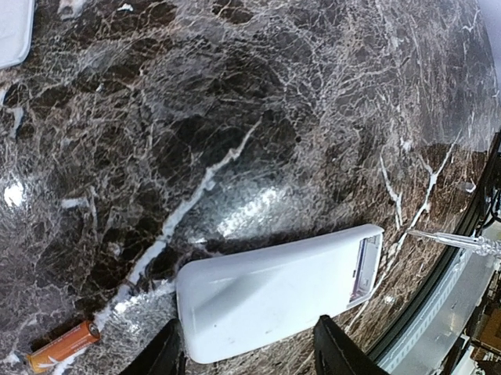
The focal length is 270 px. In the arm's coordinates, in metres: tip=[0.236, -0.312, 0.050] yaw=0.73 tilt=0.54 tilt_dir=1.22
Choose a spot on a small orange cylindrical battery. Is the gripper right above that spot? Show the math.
Small orange cylindrical battery: at (84, 335)
Going straight down, the gripper lands at: (229, 306)
Offset right in the image ≈ -0.066 m
Offset up in the image ≈ -0.008 m
Image right, in the arm's axes = (cos(yaw), sin(yaw)) = (cos(0.73), sin(0.73)) = (0.745, 0.667)
Image up, in the arm's axes = (-sin(yaw), cos(yaw)) = (-0.667, 0.745)
Move = offset right × image right + offset up × image up = -0.066 × (0.745, 0.667) + (-0.008) × (-0.667, 0.745) = (-0.044, -0.050) m
Target = tip + move = (0.236, -0.312) + (-0.044, -0.050) = (0.192, -0.362) m
Length of the move = √((-0.044)² + (-0.050)²) = 0.067 m
Lined up (within 0.02 m)? 0.067 ≥ 0.02, so no
